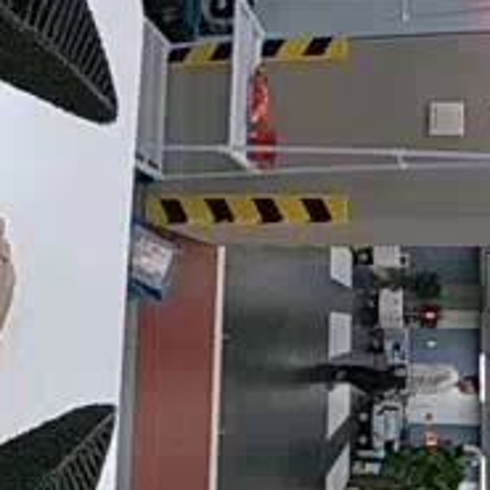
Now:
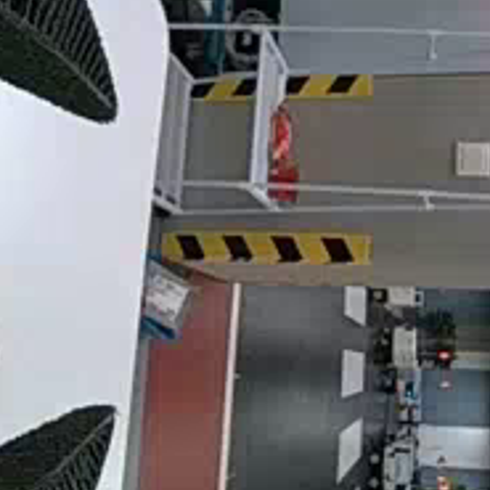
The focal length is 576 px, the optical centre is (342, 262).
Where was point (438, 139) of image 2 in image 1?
[412, 99]
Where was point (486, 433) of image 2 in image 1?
[472, 390]
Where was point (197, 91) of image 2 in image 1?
[174, 56]
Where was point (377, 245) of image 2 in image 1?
[355, 204]
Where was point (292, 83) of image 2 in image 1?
[268, 46]
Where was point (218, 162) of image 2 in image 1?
[197, 127]
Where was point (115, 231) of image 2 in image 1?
[103, 182]
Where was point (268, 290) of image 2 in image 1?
[252, 252]
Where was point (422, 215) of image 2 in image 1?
[397, 174]
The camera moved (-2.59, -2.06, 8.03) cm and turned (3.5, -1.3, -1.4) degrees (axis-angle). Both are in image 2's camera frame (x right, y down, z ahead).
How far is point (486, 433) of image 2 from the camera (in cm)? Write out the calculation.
Match in image 1: (472, 390)
Lens distortion: small
Corrected for the turn = (472, 390) rotated by (-3.5, 1.3, 1.4) degrees = (484, 432)
Shift in x = 484 - 486 = -2 px, too small to triangulate
Estimated depth ~ 1221.0 cm
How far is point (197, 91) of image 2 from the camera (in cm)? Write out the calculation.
Match in image 1: (174, 56)
Lens distortion: small
Corrected for the turn = (174, 56) rotated by (-3.5, 1.3, 1.4) degrees = (196, 92)
Shift in x = 196 - 197 = -1 px, too small to triangulate
Estimated depth ~ 224.4 cm
